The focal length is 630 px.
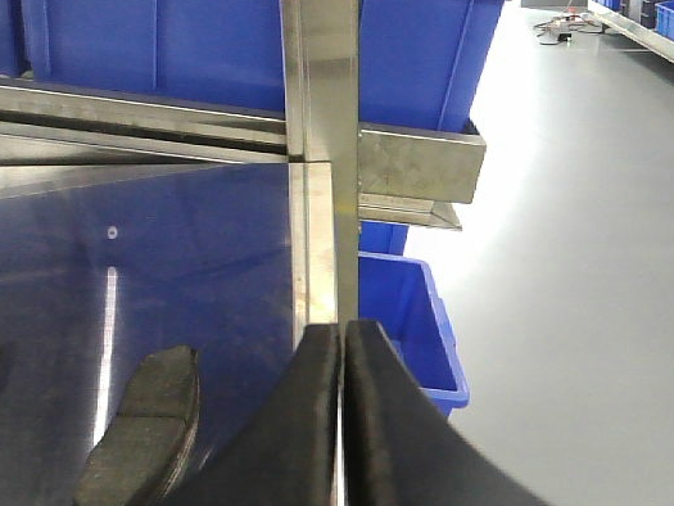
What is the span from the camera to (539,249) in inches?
74.54

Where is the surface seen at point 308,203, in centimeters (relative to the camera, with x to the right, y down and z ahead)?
(-2.4, -4.3, 54.3)

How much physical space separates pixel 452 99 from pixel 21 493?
1.694ft

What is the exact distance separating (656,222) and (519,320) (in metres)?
0.737

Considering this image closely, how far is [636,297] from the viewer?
1.719m

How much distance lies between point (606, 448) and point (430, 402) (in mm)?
1390

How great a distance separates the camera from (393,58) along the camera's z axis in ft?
2.002

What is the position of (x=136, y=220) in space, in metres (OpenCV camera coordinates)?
(-0.158, -0.026, 0.501)

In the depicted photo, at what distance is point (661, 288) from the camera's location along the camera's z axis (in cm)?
175.1

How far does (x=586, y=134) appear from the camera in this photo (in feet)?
8.484

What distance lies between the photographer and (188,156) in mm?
580

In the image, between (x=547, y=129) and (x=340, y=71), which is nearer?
(x=340, y=71)

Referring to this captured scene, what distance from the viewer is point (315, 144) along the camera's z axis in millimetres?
604

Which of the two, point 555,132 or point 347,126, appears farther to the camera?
point 555,132

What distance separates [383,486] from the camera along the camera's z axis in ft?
0.230

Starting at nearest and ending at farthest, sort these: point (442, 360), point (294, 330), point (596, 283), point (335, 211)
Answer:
point (294, 330), point (335, 211), point (442, 360), point (596, 283)

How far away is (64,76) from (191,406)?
1.376 feet

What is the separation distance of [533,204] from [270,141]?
5.473ft

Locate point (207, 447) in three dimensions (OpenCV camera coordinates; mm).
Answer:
(-64, 95, 319)

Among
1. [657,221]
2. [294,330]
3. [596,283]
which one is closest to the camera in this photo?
[294,330]

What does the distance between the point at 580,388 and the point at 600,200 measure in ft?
2.978

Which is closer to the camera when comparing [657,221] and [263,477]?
[263,477]

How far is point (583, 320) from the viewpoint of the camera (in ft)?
5.380
